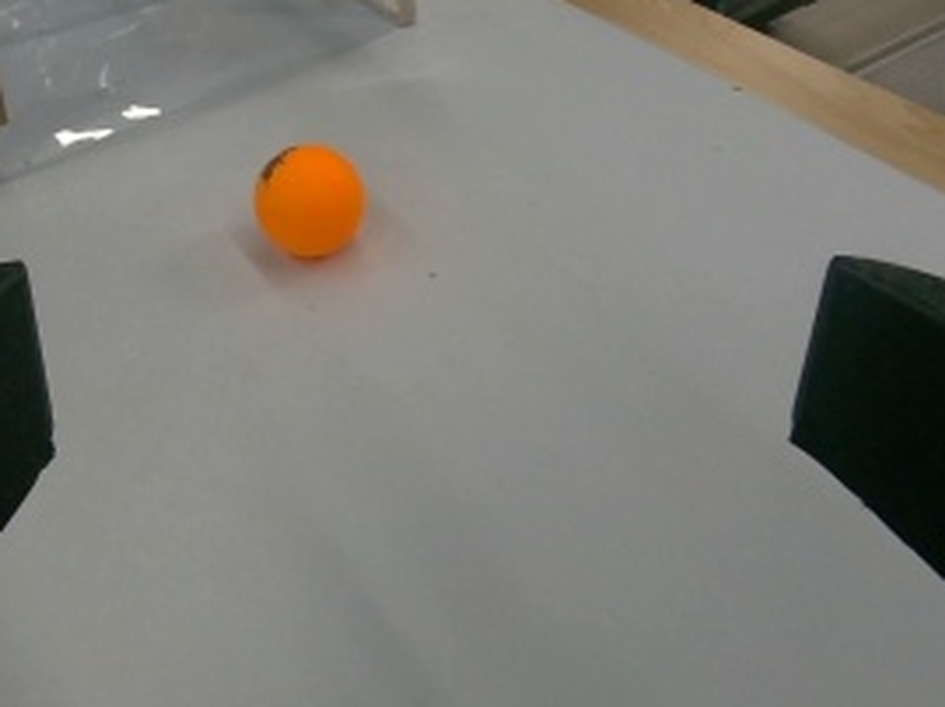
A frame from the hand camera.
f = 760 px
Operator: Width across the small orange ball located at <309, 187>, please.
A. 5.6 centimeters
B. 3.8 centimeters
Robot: B
